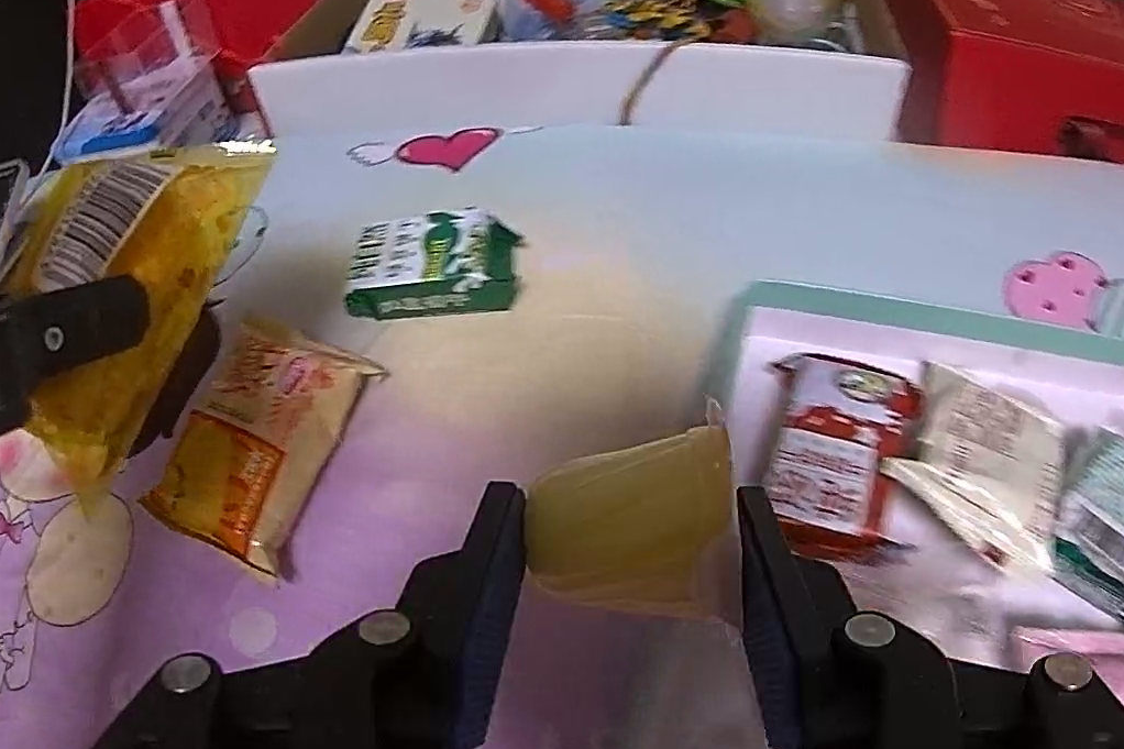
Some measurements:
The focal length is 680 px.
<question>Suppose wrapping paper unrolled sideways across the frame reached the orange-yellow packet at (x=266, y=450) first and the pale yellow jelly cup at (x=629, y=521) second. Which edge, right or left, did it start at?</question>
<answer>left</answer>
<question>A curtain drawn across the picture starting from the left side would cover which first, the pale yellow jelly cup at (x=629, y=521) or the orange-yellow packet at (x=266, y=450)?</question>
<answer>the orange-yellow packet</answer>
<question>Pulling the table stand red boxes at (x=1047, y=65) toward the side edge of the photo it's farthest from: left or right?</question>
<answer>left</answer>
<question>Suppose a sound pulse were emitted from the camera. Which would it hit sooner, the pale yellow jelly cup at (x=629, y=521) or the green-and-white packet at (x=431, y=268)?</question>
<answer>the pale yellow jelly cup</answer>
